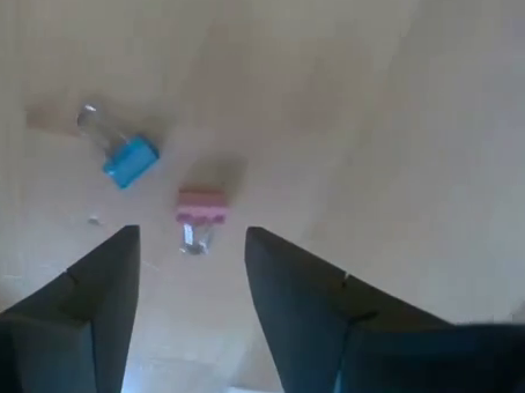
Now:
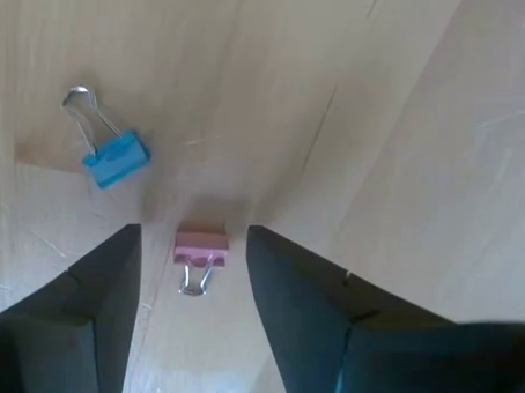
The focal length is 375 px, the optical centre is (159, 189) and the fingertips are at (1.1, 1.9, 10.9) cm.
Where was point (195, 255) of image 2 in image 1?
[196, 214]
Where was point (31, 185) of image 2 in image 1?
[42, 153]
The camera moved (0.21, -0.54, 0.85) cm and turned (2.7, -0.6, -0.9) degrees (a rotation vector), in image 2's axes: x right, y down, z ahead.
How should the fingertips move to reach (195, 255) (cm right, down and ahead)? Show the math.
Same point in image 1: (196, 214)
Lens distortion: small
Without the rotation = (196, 214) rotated by (-2.7, 0.6, 0.9) degrees = (200, 232)
Disparity in y = 232 - 255 = -23 px
Pixels from centre = 232 - 189 = 43 px
Depth = (focal length * move down - pixels from centre * move ahead) / disparity = (375 * (-0.54) - 43 * 0.85) / (-23) = (-202.5 - 36.55) / (-23) = -239.05 / (-23) = 10.4 cm
Right of the camera = (x - centre x) * depth / focal length = (195 - 159) * 10.4 / 375 = 1.0 cm
Down from the camera = (y - centre y) * depth / focal length = (255 - 189) * 10.4 / 375 = 1.8 cm
Offset = (right, down, depth) - fingertips = (1.0, 1.8, 10.4) - (1.1, 1.9, 10.9) = (-0.1, -0.1, -0.5) cm
If I closed now, would that point be between the fingertips? yes
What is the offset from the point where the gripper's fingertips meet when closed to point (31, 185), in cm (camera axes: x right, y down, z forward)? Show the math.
Same point in image 1: (42, 153)
Lens distortion: small
Without the rotation = (42, 153) rotated by (-2.7, 0.6, 0.9) degrees = (47, 169)
Disparity in x = 47 - 31 = 16 px
Pixels from centre = 47 - 159 = -112 px
Depth = (focal length * move right - pixels from centre * move ahead) / disparity = (375 * 0.21 - (-112) * 0.85) / 16 = (78.75 - (-95.2)) / 16 = 173.95 / 16 = 10.9 cm
Right of the camera = (x - centre x) * depth / focal length = (31 - 159) * 10.9 / 375 = -3.7 cm
Down from the camera = (y - centre y) * depth / focal length = (185 - 189) * 10.9 / 375 = -0.1 cm
Offset = (right, down, depth) - fingertips = (-3.7, -0.1, 10.9) - (1.1, 1.9, 10.9) = (-4.8, -2.0, 0.0) cm
If I closed now, would that point be between the fingertips? no
